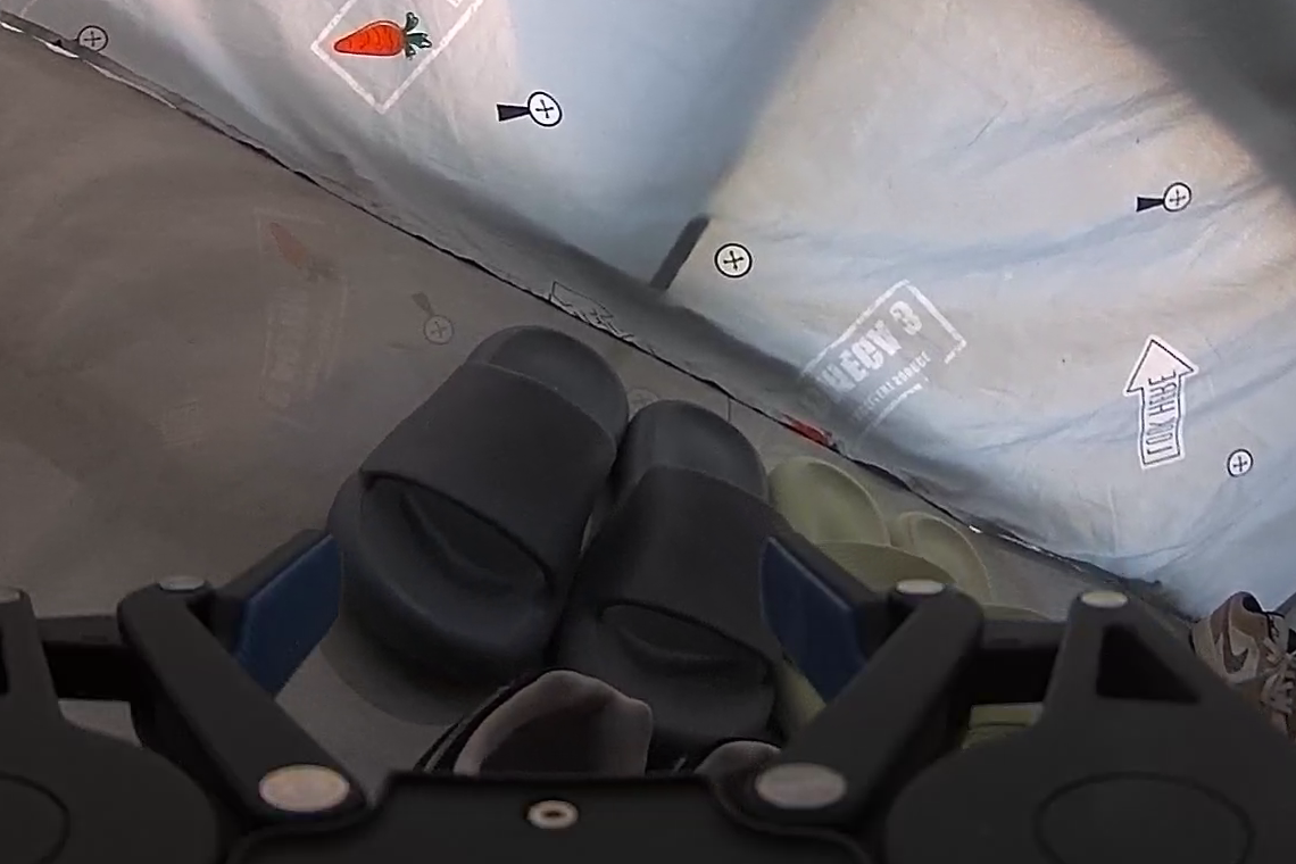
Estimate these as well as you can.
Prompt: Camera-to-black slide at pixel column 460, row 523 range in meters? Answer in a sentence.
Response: The camera is 0.361m from the black slide at pixel column 460, row 523.

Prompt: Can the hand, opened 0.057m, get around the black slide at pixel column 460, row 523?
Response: no

